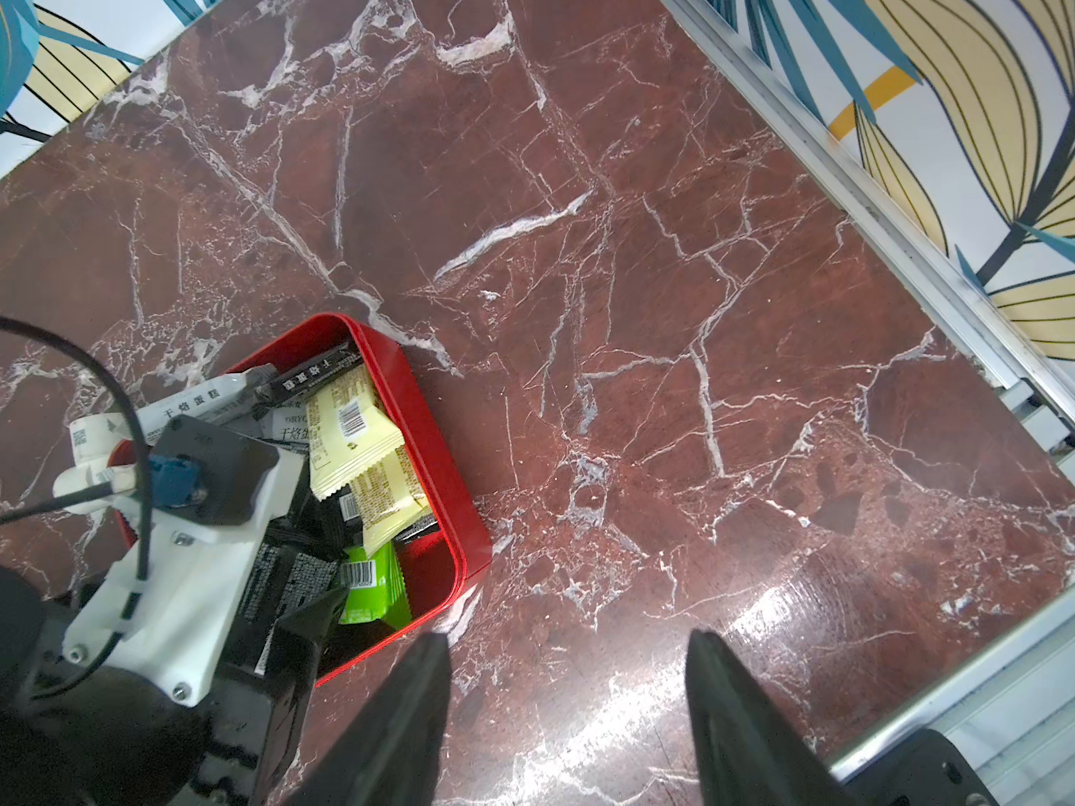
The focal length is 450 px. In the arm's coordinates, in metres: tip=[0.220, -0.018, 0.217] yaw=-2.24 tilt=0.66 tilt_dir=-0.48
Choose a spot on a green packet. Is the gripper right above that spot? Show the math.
Green packet: pixel (368, 575)
Where the gripper would land: (612, 541)
Gap right in the picture ≈ -0.145 m
Gap up in the picture ≈ -0.018 m
Picture right, in the arm's axes = (cos(yaw), sin(yaw)) = (cos(-2.24), sin(-2.24)) = (-0.620, -0.784)
Picture up, in the arm's axes = (-sin(yaw), cos(yaw)) = (0.784, -0.620)
Move = gap right × picture right + gap up × picture up = -0.145 × (-0.620, -0.784) + (-0.018) × (0.784, -0.620) = (0.076, 0.125) m
Goal = tip + move = (0.220, -0.018) + (0.076, 0.125) = (0.296, 0.107) m
Distance to move = √(0.076² + 0.125²) = 0.146 m
Lined up (within 0.02 m)? 0.146 ≥ 0.02, so no
